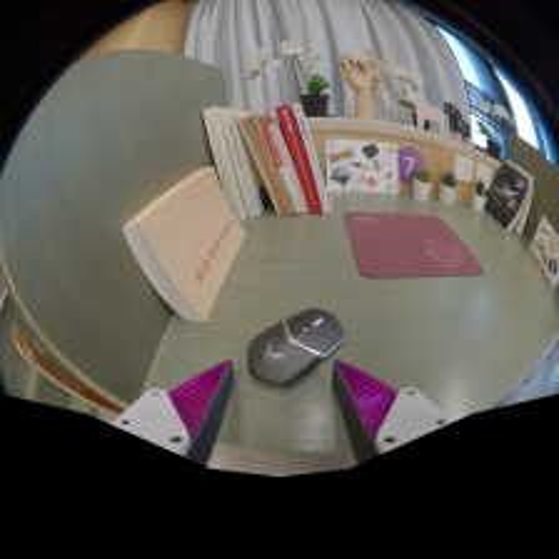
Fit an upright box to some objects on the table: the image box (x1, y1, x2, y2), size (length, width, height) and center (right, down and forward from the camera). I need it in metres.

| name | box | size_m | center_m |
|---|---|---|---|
| black computer mouse | [247, 309, 344, 384] | [0.101, 0.054, 0.030] | [0.017, 0.070, 0.211] |

